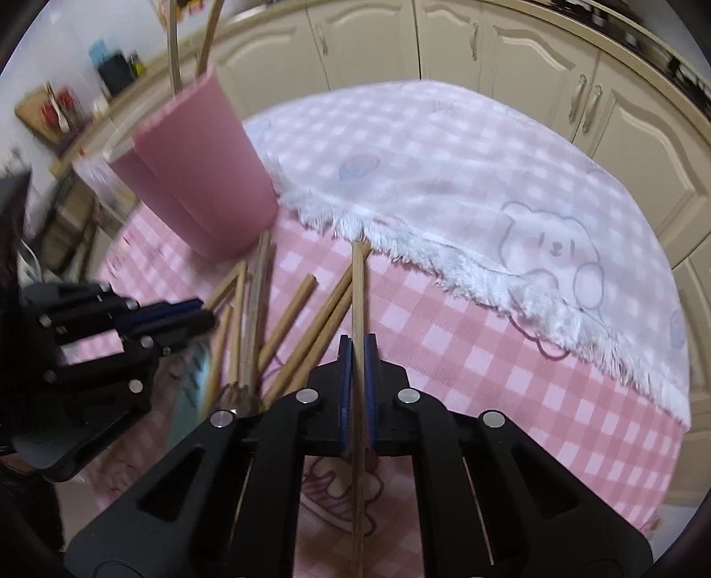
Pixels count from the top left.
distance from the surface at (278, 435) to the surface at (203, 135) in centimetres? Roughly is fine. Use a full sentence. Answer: In the real scene, the surface at (278, 435) and the surface at (203, 135) are separated by 13 cm, point to point.
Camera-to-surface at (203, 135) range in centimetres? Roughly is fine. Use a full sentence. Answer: Measured from the camera, the surface at (203, 135) is 11 cm away.
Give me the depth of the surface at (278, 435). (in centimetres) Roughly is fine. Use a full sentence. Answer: The camera is separated from the surface at (278, 435) by 6 cm.
